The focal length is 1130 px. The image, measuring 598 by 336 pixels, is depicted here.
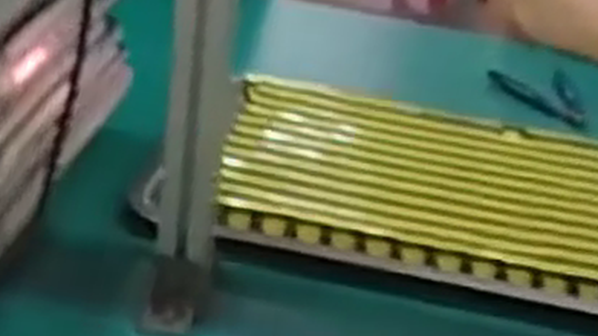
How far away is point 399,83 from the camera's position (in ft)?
4.312

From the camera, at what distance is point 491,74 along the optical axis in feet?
3.911

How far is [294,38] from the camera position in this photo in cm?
143.9

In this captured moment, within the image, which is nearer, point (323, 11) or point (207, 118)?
point (207, 118)

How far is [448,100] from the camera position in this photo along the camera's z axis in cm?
122.9

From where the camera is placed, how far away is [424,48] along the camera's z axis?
1.279 metres

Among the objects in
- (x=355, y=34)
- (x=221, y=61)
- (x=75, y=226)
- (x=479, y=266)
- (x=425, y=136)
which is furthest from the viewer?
(x=355, y=34)

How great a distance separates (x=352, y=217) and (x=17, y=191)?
260mm

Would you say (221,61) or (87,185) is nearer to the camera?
(221,61)

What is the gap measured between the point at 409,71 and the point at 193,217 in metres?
0.649

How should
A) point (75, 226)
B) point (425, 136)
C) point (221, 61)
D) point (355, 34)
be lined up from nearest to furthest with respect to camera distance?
1. point (221, 61)
2. point (75, 226)
3. point (425, 136)
4. point (355, 34)

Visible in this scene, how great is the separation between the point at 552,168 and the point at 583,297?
0.199 m

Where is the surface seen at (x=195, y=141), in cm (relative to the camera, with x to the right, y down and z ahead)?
(-6.2, -1.6, 67.2)

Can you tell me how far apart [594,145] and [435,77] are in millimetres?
281

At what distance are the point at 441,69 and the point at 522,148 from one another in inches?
11.12

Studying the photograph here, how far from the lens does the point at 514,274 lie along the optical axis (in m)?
0.789

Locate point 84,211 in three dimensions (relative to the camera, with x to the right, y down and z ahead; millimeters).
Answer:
(-164, 33, 873)

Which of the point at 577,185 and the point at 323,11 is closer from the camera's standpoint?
the point at 577,185

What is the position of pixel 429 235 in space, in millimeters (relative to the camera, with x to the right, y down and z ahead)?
(95, 49, 820)

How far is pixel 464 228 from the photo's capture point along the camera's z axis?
838 millimetres

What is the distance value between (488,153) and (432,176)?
0.264ft

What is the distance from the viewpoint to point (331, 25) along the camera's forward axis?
4.602 ft

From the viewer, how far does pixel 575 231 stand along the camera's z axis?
838 millimetres
